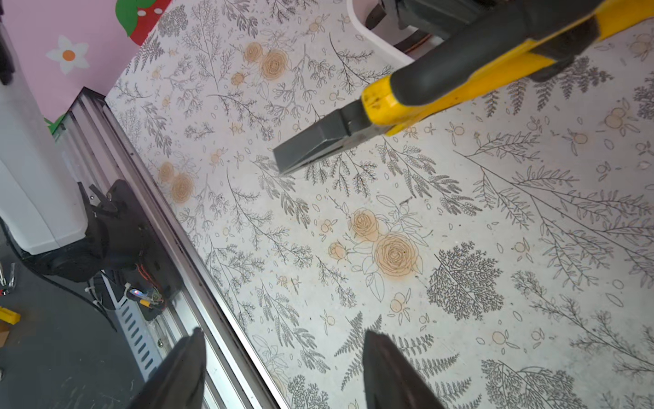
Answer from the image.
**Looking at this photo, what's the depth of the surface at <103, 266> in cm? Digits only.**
35.3

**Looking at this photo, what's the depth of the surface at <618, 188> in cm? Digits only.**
28.2

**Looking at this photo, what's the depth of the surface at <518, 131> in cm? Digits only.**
30.5

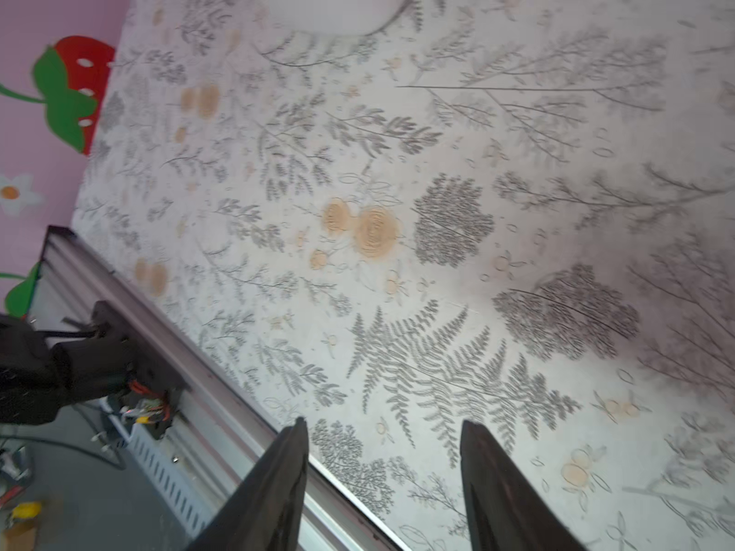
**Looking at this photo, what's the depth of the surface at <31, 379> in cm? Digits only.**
29.3

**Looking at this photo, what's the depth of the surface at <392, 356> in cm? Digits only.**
23.7

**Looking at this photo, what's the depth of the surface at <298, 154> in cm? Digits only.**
29.2

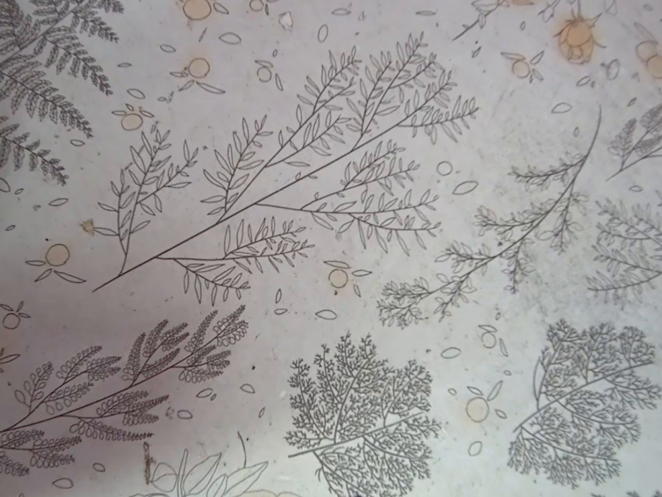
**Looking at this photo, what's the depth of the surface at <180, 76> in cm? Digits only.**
16.5

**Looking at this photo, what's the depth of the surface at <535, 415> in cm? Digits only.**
17.7

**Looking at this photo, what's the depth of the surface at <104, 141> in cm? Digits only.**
15.6

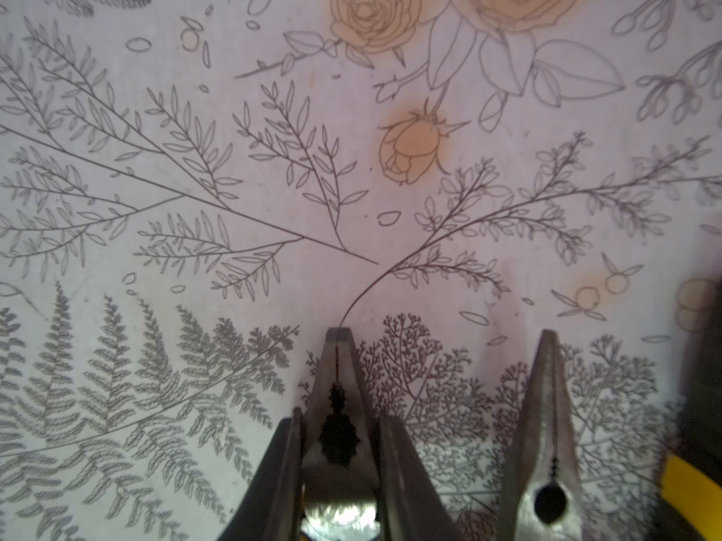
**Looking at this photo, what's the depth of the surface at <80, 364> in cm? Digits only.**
9.9

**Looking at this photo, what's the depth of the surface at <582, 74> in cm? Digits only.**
9.0

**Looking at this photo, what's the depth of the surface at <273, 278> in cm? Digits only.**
9.6

